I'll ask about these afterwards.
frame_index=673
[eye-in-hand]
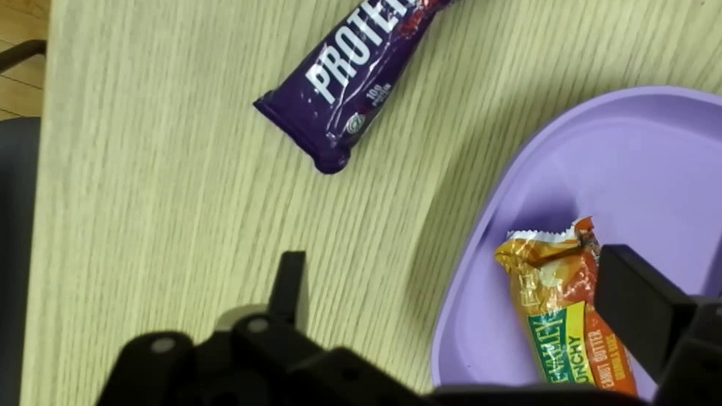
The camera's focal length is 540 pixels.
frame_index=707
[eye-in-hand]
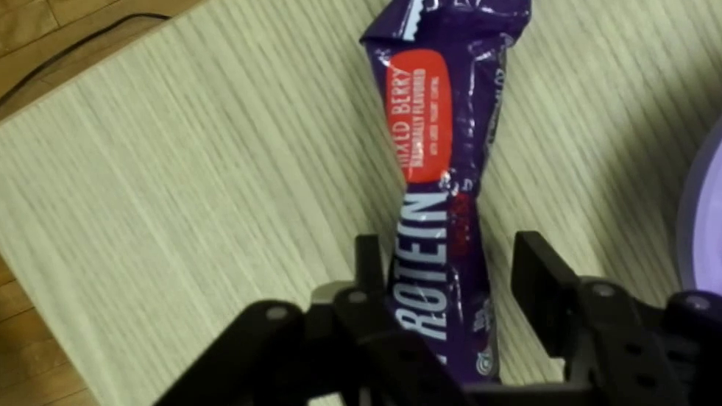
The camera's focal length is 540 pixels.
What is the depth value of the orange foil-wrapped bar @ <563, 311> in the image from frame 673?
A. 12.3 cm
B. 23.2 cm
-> B. 23.2 cm
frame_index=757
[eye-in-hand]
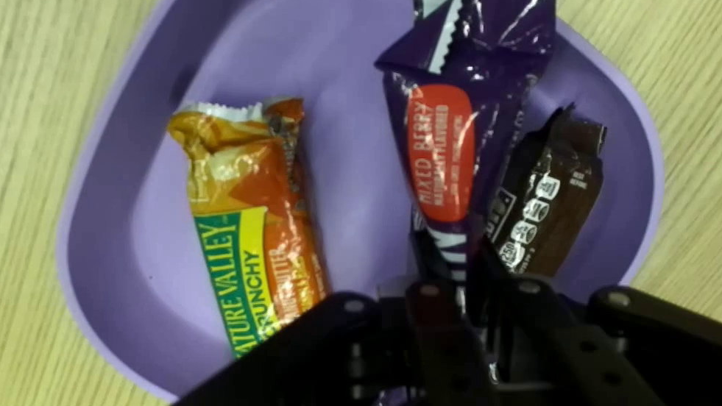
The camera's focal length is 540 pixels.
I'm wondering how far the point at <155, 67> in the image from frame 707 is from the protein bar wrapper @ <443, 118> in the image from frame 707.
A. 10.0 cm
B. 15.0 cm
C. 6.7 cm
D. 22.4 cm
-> A. 10.0 cm
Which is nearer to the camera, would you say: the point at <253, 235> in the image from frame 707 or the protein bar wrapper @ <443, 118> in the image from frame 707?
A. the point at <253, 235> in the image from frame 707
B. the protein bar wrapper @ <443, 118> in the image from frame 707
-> B. the protein bar wrapper @ <443, 118> in the image from frame 707
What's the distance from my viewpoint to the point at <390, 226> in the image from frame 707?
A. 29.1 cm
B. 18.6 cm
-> B. 18.6 cm
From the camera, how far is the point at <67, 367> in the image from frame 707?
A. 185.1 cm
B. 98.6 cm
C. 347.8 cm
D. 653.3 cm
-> B. 98.6 cm
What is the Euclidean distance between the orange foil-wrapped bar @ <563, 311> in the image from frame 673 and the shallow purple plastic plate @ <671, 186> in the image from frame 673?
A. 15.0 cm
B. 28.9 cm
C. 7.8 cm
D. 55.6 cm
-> C. 7.8 cm
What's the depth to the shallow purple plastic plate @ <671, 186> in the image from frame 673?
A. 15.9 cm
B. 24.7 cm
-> B. 24.7 cm
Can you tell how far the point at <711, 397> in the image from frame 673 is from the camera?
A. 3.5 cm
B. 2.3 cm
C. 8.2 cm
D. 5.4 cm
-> C. 8.2 cm
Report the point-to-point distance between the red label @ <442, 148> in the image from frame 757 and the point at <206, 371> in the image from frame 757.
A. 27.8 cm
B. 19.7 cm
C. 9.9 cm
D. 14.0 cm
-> D. 14.0 cm
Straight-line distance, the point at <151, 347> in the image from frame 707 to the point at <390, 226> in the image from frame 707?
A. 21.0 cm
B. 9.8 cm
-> B. 9.8 cm
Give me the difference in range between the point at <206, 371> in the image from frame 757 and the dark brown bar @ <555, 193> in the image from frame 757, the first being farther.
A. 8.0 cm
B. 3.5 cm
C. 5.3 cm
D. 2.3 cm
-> B. 3.5 cm
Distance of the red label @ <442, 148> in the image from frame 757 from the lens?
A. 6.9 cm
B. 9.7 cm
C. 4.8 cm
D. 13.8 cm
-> D. 13.8 cm
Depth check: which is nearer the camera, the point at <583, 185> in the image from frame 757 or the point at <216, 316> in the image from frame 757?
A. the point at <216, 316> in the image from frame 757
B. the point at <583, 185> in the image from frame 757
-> B. the point at <583, 185> in the image from frame 757
